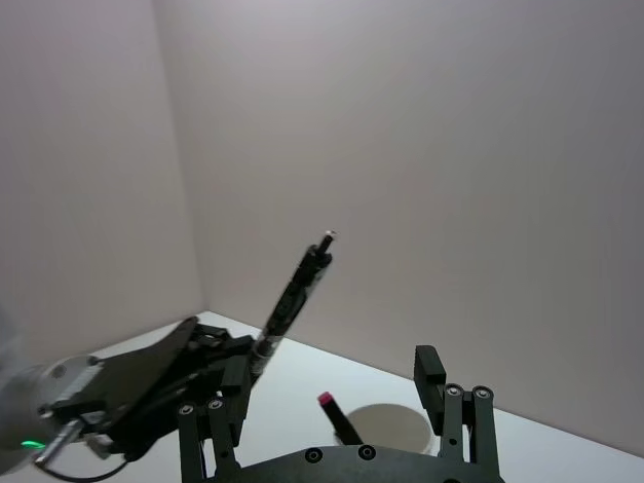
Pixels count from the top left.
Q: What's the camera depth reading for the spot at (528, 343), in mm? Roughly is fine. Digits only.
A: 488
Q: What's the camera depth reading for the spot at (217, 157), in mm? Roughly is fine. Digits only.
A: 787
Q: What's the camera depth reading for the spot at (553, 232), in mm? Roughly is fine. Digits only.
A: 440
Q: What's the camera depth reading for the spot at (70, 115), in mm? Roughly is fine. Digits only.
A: 715
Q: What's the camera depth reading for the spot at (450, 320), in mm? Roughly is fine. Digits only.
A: 555
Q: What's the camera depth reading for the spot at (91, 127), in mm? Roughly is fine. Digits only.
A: 743
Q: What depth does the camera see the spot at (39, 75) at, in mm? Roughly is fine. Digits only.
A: 672
